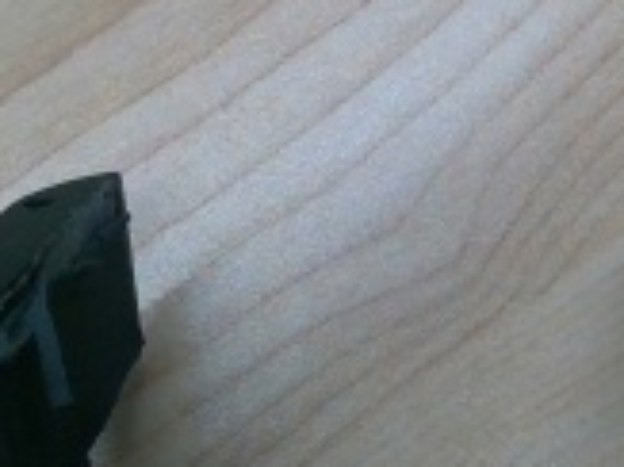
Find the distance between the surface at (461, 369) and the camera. 10.0 cm
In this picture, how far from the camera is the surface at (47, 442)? 7.5 cm
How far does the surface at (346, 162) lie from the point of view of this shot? 11.4 cm
